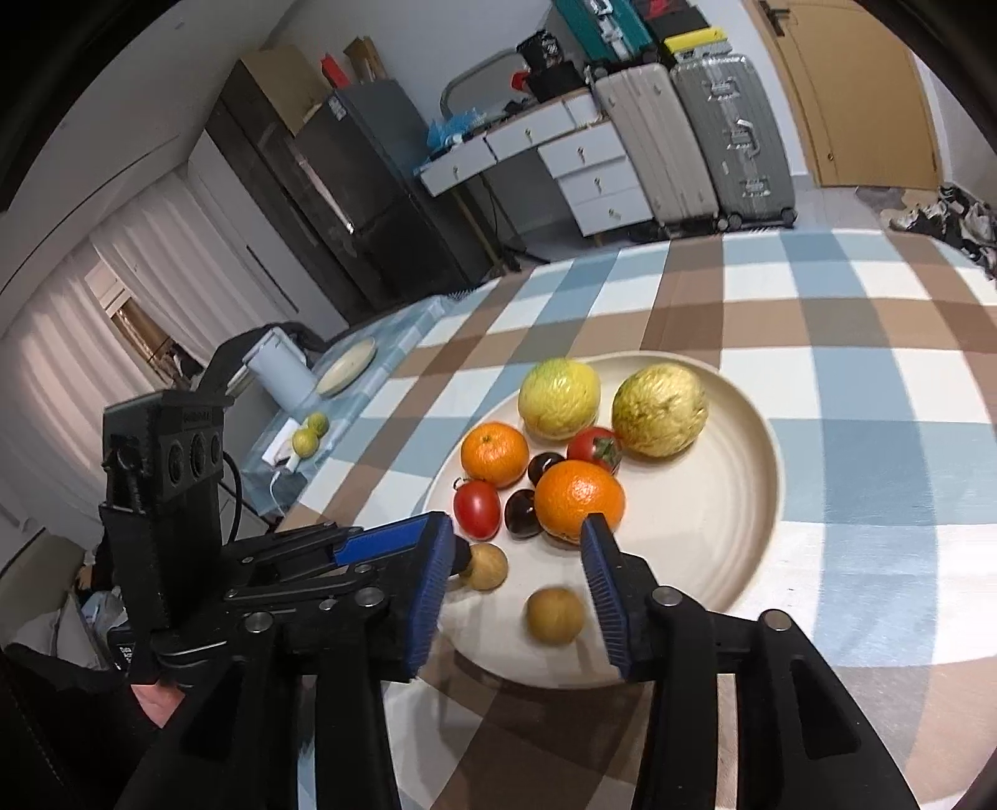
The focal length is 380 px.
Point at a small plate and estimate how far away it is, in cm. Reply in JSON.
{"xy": [354, 361], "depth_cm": 88.1}
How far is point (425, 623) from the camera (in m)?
0.080
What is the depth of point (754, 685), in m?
0.055
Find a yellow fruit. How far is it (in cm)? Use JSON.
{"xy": [562, 392], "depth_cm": 21.8}
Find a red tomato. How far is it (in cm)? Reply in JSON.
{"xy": [597, 445], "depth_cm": 19.2}
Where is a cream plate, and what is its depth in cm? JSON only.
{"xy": [704, 510], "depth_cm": 16.6}
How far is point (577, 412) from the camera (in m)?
0.220
